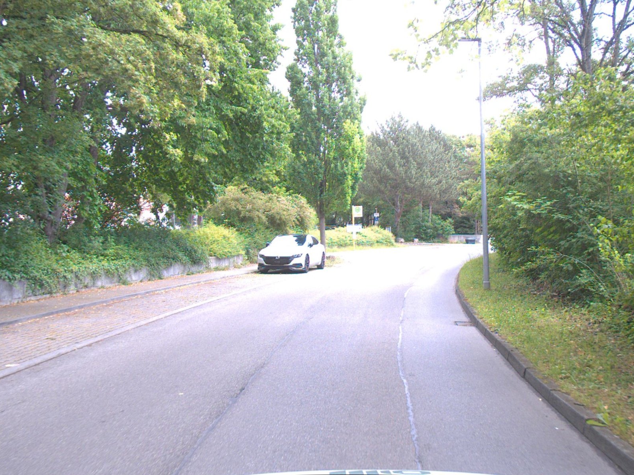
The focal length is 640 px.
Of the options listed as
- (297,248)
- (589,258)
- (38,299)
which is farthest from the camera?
(297,248)

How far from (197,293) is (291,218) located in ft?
62.3

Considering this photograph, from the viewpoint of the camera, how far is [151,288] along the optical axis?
651 inches

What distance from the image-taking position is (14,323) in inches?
413

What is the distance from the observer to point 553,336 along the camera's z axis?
8265mm

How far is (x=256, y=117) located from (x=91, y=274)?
22.9ft

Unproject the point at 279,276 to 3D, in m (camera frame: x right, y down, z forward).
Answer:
(-1.30, 1.29, 22.27)

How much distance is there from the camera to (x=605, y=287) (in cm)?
931

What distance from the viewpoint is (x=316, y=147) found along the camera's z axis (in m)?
29.7

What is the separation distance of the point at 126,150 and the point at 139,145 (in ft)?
4.78

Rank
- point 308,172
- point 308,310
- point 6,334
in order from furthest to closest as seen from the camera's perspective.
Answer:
point 308,172
point 308,310
point 6,334

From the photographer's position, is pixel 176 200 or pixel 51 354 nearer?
pixel 51 354

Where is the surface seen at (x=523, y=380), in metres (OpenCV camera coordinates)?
(2.18, 1.44, 6.67)

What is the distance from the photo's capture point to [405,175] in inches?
2765

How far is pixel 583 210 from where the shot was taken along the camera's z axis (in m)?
12.2

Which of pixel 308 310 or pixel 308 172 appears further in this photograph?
pixel 308 172

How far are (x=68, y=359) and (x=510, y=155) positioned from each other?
1209cm

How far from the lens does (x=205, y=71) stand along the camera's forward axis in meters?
11.6

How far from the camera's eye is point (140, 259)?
19.0m

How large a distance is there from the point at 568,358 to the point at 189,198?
19.7 m

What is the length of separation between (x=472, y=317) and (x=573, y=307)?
182 centimetres

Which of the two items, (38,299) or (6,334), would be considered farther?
(38,299)

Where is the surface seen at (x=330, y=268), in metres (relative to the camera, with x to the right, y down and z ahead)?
(0.59, 1.29, 27.38)
